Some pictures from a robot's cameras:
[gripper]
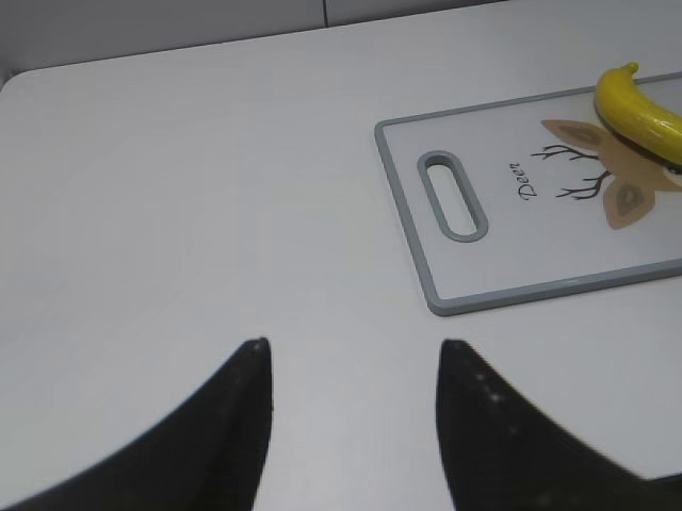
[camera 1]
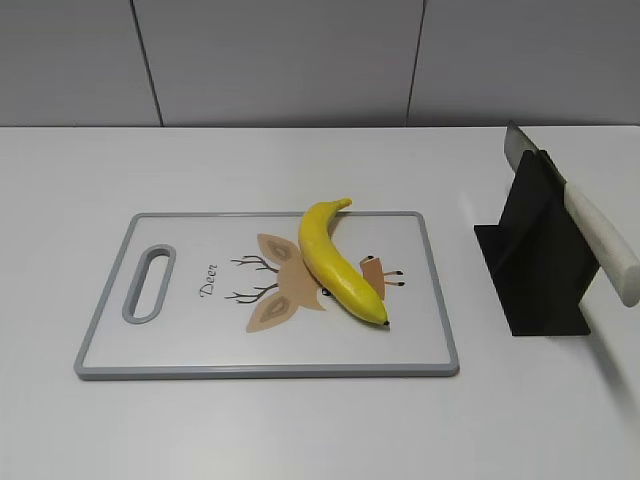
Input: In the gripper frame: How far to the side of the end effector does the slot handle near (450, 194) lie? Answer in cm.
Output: Right by 8.9 cm.
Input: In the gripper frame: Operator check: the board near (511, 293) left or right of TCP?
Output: Right.
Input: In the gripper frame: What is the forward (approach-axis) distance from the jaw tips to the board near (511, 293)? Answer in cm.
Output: Around 24.9 cm.
